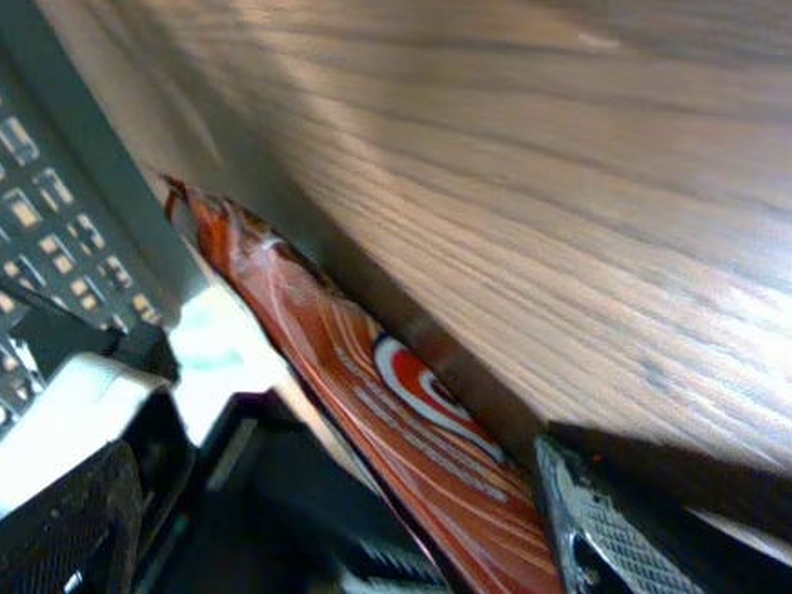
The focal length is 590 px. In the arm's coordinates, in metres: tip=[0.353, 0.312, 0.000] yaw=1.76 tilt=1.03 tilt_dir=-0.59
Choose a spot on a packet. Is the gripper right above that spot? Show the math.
Packet: at (399, 414)
Going straight down, the gripper lands at: (465, 370)
Error right in the image ≈ -0.003 m
Error up in the image ≈ -0.010 m
Image right, in the arm's axes = (cos(yaw), sin(yaw)) = (cos(1.76), sin(1.76)) = (-0.188, 0.982)
Image up, in the arm's axes = (-sin(yaw), cos(yaw)) = (-0.982, -0.188)
Move = error right · image right + error up · image up = -0.003 · (-0.188, 0.982) + (-0.010) · (-0.982, -0.188) = (0.010, -0.001) m
New position = tip + move = (0.353, 0.312) + (0.010, -0.001) = (0.363, 0.311) m
Distance to move = √(0.010² + (-0.001)²) = 0.010 m
Lined up (within 0.02 m)? 0.010 < 0.02, so yes
